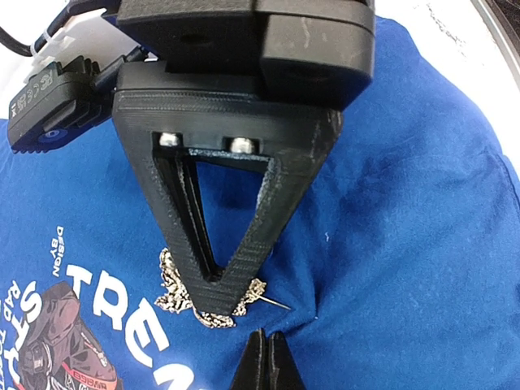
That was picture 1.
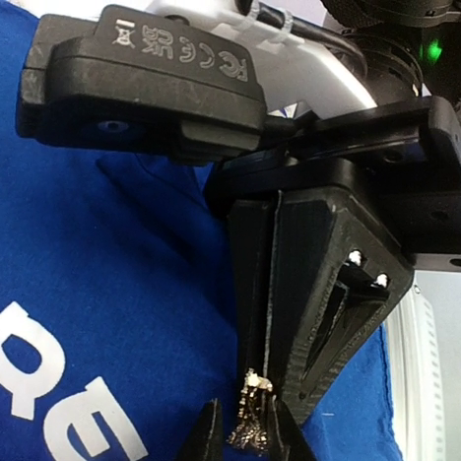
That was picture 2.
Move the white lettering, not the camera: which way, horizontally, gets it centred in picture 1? Right
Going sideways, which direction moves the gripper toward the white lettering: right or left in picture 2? Left
